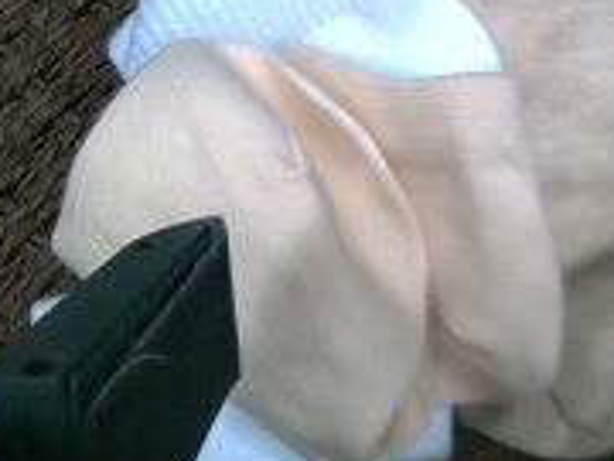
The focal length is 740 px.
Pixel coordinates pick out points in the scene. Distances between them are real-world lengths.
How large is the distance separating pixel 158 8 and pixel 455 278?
0.089m

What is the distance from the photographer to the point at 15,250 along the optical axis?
0.629 feet

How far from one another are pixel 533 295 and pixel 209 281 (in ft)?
0.251

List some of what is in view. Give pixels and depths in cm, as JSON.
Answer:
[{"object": "tan sock", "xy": [366, 278], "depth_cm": 14.4}]

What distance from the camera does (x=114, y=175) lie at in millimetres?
151

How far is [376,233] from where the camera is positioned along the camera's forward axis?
0.149m

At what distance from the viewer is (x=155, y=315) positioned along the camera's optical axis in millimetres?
81

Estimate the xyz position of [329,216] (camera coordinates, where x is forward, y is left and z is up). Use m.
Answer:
(0.143, -0.005, 0.003)

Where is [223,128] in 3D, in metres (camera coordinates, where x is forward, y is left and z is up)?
(0.147, 0.015, 0.020)

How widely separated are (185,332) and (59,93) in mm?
125

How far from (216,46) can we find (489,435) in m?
0.113

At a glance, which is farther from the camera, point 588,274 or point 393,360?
point 588,274

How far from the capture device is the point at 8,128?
194 millimetres

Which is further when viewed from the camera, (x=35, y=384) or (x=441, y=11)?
(x=441, y=11)

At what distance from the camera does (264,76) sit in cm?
15.7

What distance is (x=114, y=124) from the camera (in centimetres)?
15.2

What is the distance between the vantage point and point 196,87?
15.1cm

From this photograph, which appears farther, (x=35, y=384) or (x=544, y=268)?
(x=544, y=268)
